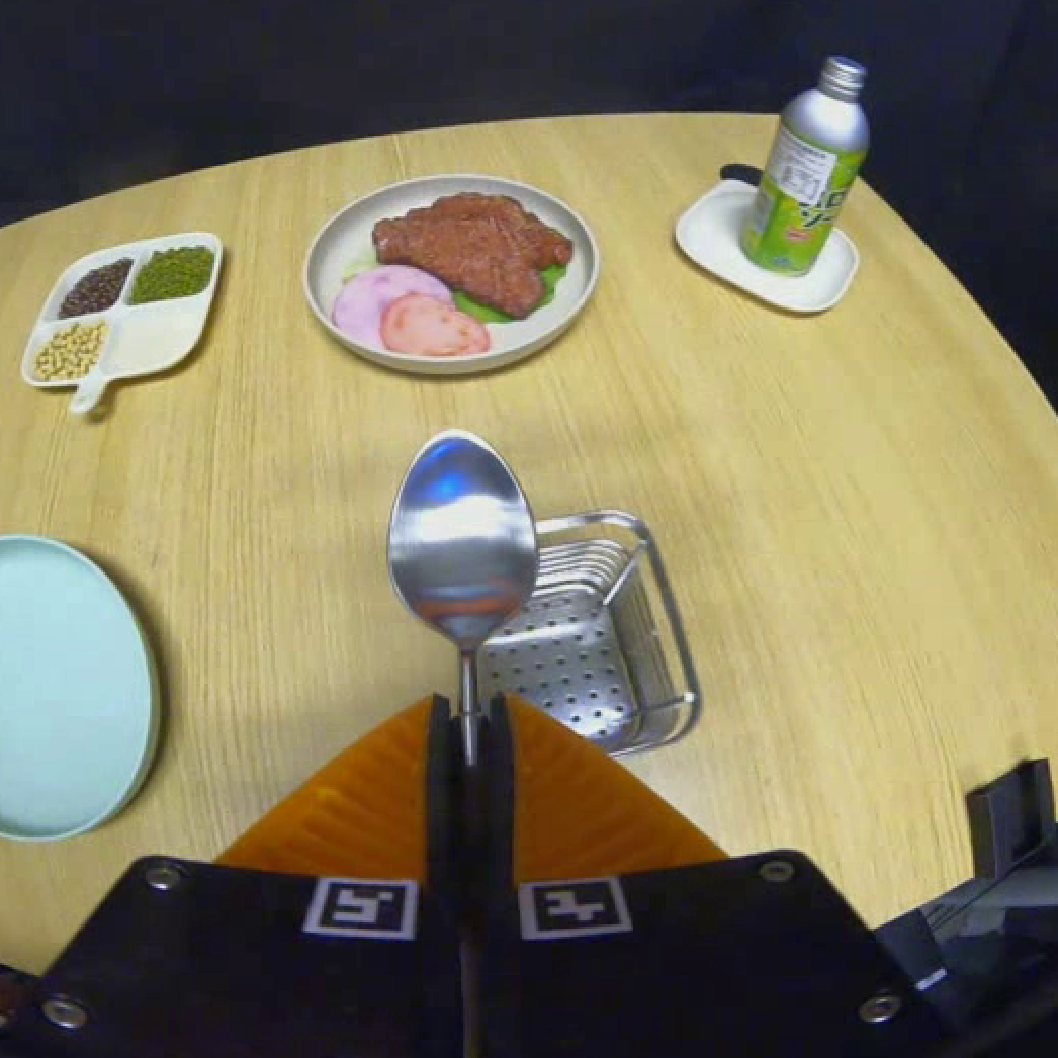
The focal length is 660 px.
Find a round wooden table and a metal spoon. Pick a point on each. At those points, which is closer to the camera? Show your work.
Round wooden table: pixel (880, 490), depth ≈ 35.2 cm
Metal spoon: pixel (462, 541), depth ≈ 16.2 cm
Compare the depths: 16.2 < 35.2
Closer to the camera: metal spoon
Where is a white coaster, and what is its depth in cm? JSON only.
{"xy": [808, 292], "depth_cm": 44.1}
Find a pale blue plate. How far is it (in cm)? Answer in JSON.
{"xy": [51, 686], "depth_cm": 30.2}
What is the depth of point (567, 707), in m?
0.288
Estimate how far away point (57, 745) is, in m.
0.281
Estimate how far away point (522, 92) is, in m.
0.641
